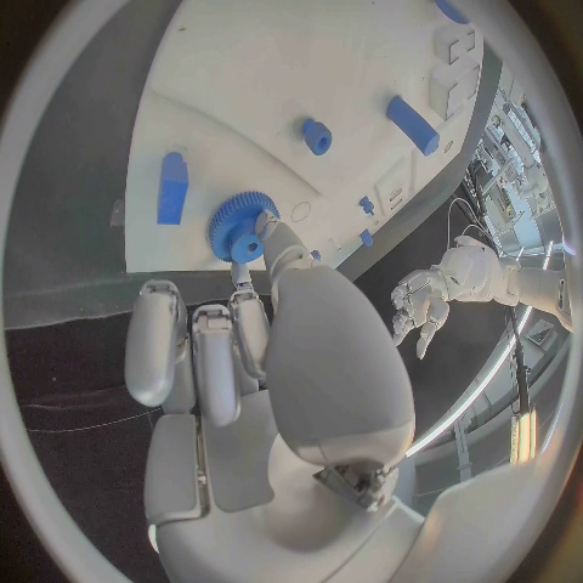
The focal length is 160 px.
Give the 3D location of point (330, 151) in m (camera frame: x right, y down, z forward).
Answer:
(0.031, -0.077, 0.094)

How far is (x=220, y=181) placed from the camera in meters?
0.090

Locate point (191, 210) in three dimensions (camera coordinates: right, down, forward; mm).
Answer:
(-63, -43, 94)

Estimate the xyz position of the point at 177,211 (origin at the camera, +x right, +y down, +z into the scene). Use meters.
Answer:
(-0.051, -0.030, 0.064)

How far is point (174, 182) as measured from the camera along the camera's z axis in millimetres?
53

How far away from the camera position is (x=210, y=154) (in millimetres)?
73

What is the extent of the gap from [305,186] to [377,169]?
3.76 inches

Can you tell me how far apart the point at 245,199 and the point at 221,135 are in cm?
4.0

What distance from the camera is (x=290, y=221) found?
160mm

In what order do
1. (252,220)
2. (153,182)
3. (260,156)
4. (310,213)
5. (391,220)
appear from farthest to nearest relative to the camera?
(391,220) > (310,213) > (252,220) > (260,156) > (153,182)

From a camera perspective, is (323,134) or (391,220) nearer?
(323,134)

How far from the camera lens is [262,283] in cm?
24.9

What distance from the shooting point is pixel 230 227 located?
10.9cm

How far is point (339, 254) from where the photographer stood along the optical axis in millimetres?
322

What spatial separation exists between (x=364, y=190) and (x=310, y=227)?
3.14 inches

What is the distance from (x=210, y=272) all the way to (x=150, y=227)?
0.266ft

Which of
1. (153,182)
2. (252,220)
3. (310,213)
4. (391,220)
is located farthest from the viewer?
(391,220)

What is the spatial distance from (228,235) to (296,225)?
83 millimetres

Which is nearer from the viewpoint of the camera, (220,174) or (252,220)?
(220,174)

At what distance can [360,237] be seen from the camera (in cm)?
30.1

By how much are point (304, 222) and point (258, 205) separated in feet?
0.250

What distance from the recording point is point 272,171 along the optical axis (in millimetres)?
103

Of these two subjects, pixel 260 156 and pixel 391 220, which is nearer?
pixel 260 156
